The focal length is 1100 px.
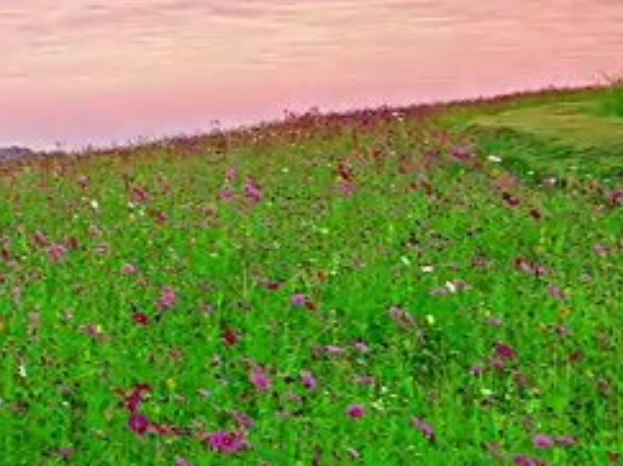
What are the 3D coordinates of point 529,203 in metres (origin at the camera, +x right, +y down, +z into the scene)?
(2.16, -0.29, 10.88)

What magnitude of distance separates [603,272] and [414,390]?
3139 millimetres

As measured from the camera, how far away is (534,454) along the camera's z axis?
196 inches

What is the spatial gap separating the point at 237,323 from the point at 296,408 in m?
1.58

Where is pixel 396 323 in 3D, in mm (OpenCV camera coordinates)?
(553, 595, 7132)

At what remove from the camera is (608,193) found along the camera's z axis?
1194cm

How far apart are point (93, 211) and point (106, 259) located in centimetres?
255

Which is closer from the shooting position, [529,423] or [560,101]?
[529,423]

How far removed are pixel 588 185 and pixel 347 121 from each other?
9783 millimetres

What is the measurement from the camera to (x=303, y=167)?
14.1m

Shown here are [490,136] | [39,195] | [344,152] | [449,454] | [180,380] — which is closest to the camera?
[449,454]

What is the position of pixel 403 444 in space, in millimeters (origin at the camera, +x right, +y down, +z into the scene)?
(444, 1017, 5227)

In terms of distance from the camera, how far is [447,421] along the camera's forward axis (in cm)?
554

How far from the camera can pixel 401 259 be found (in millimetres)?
8230

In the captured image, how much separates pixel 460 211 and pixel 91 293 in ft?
13.7

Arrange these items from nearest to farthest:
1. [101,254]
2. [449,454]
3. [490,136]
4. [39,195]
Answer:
[449,454] → [101,254] → [39,195] → [490,136]

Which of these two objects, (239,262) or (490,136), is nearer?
(239,262)

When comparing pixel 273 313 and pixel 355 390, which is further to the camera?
pixel 273 313

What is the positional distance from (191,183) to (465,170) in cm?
357

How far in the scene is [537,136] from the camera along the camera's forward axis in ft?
58.9

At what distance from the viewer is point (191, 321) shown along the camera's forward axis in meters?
7.15

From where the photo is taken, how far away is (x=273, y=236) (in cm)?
933

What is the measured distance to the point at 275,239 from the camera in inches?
364
